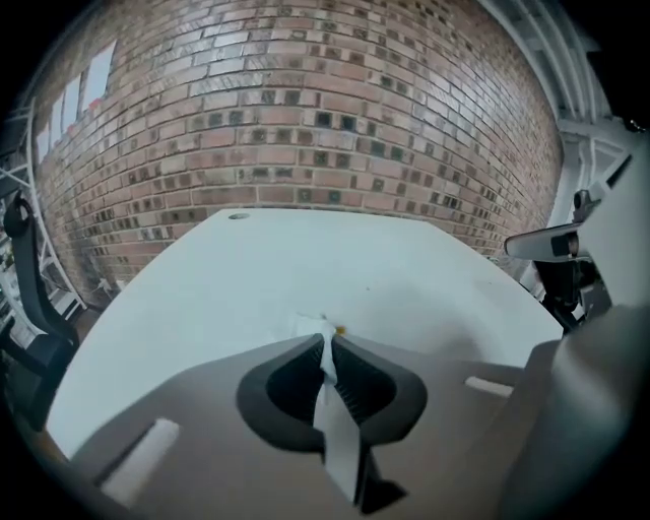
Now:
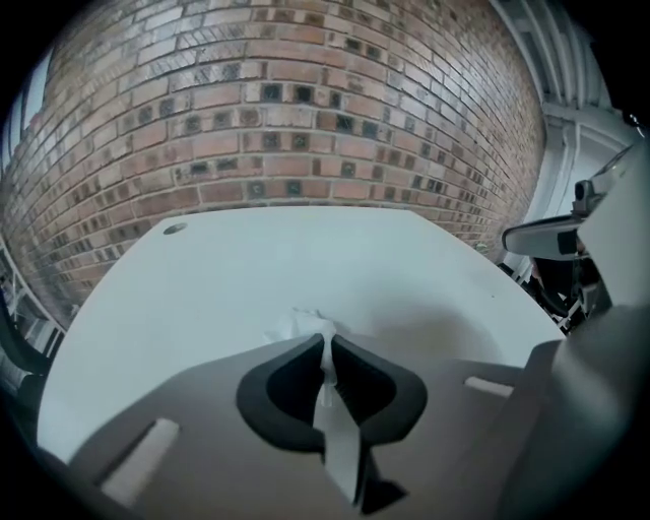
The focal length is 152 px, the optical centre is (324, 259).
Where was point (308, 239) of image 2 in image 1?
[350, 233]
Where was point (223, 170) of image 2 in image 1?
[280, 176]
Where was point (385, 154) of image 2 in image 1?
[408, 174]
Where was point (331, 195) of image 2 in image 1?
[363, 205]
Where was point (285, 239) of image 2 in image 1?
[334, 231]
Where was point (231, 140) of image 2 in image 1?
[289, 154]
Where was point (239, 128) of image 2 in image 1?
[296, 145]
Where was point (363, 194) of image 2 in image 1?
[388, 206]
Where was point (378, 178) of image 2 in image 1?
[401, 193]
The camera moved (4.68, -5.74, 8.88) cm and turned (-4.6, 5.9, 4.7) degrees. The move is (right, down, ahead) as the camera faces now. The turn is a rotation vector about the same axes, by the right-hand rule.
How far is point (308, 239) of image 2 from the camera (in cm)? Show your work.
In image 1: (350, 233)
Lens distortion: small
Corrected for the turn = (350, 233) rotated by (4.6, -5.9, -4.7) degrees = (332, 219)
Shift in x = 332 - 308 = 24 px
Pixels from centre = 332 - 324 = 8 px
Depth = (focal length * move right - pixels from centre * move ahead) / shift = (152 * 4.68 - 8 * 8.88) / 24 = (711.36 - 71.04) / 24 = 640.32 / 24 = 26.7 cm
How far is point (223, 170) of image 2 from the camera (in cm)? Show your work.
In image 1: (280, 176)
Lens distortion: too large to triangulate
Depth by eye ~ 30.5 cm
